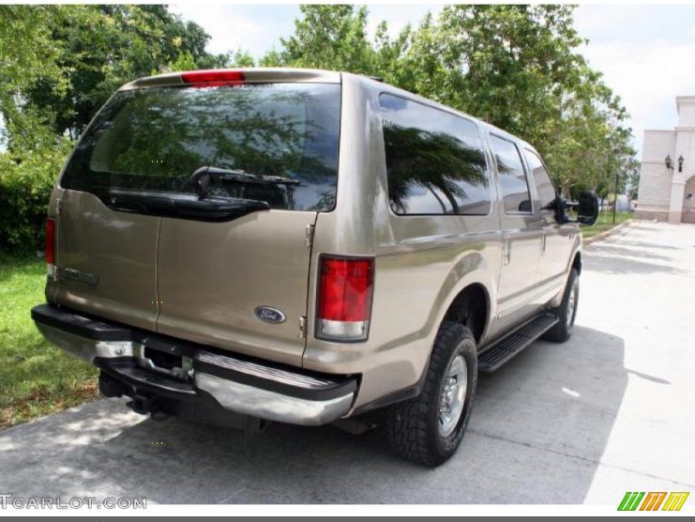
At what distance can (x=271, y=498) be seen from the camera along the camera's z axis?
3056 millimetres

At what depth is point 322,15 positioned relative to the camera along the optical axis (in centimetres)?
2002

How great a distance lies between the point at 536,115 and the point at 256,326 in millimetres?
13282

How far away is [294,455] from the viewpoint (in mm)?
3513

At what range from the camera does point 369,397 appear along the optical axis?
280 centimetres

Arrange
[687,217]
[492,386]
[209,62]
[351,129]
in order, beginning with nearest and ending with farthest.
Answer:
[351,129] < [492,386] < [209,62] < [687,217]

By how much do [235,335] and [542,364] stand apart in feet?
12.8

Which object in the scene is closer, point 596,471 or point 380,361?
point 380,361

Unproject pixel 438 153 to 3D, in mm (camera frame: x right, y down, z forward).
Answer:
(531, -627, 3446)

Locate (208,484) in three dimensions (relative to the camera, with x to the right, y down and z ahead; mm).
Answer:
(-735, 1184, 3129)

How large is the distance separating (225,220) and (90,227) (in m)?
0.95

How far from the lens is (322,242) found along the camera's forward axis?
8.41 feet

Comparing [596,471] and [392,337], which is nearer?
[392,337]

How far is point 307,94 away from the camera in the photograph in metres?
2.87

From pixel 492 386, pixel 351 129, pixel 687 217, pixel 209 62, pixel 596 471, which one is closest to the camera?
pixel 351 129

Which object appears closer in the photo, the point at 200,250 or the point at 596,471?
the point at 200,250

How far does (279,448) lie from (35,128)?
19.2 ft

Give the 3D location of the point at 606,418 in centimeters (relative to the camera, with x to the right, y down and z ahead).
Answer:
(193, 117, 445)

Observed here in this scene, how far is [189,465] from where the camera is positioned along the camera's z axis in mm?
3322

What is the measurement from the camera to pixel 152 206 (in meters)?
2.92

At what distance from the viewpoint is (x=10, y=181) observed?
29.4ft

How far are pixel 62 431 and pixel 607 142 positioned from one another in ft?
102

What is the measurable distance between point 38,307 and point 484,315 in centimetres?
279
